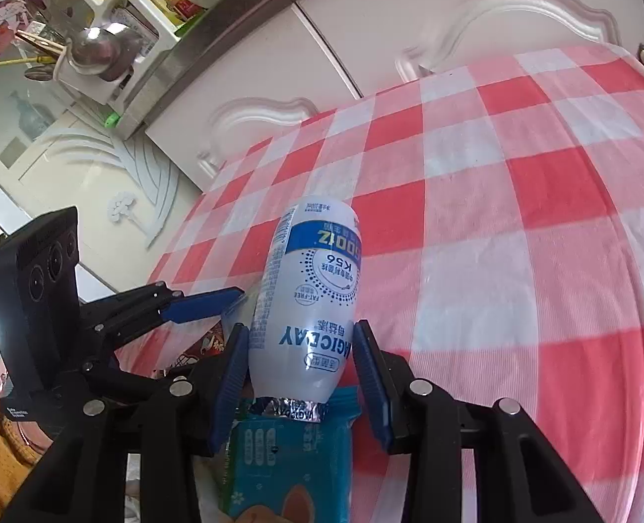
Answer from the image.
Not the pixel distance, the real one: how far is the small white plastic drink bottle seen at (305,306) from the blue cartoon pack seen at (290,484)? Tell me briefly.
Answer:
That's roughly 7.4 centimeters.
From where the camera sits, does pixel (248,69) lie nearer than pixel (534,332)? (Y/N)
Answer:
N.
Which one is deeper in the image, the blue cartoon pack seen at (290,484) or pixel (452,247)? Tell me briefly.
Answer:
Looks like pixel (452,247).
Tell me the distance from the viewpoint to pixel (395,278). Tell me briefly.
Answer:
Around 15.3 centimeters.
